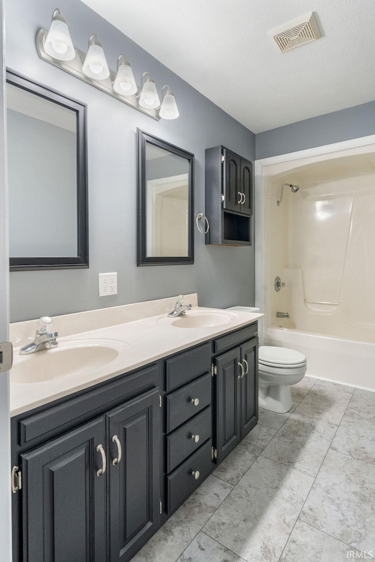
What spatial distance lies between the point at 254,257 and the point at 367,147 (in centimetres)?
137

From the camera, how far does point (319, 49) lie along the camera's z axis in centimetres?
192

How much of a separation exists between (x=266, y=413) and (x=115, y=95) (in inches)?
92.3

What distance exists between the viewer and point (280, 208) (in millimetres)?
3699

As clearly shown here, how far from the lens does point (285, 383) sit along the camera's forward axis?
225 cm

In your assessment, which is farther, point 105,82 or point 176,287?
point 176,287

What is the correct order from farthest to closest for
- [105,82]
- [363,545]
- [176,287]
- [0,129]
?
[176,287], [105,82], [363,545], [0,129]

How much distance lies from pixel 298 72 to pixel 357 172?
163 centimetres

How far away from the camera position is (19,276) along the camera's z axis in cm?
132

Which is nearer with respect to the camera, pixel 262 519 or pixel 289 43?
pixel 262 519

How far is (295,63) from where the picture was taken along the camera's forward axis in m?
2.06

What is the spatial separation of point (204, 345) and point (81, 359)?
1.87ft

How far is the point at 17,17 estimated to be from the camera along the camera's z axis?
50.2 inches

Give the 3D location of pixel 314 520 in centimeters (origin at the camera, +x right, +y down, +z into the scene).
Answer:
(57, 107, 137)

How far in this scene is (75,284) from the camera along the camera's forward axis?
153 cm

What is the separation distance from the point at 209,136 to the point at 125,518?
8.19ft

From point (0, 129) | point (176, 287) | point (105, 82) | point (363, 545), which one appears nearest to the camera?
point (0, 129)

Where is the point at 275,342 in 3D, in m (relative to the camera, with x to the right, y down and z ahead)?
(0.92, 0.65, 3.24)

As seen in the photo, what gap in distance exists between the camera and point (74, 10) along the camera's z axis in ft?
4.88

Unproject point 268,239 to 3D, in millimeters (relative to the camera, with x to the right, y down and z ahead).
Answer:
(867, -445, 3305)

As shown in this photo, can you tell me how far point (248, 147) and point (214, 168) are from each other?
0.97 m

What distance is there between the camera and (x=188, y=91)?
2268 mm

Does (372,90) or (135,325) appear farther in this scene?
(372,90)
